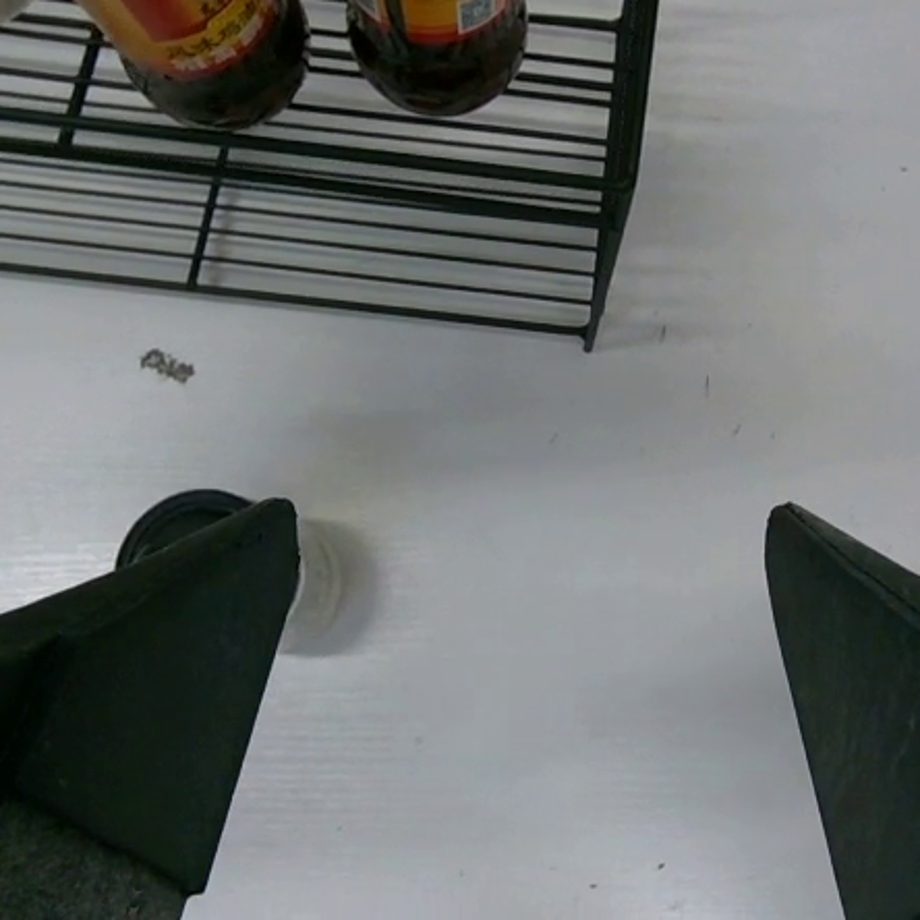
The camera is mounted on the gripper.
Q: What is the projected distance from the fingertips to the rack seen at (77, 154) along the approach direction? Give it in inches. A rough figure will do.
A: 7 in.
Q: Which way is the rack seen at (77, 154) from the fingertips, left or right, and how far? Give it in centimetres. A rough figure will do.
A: 18 cm left.
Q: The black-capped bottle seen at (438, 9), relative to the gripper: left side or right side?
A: Left.
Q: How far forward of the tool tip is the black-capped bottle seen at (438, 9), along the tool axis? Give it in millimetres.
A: 178 mm.
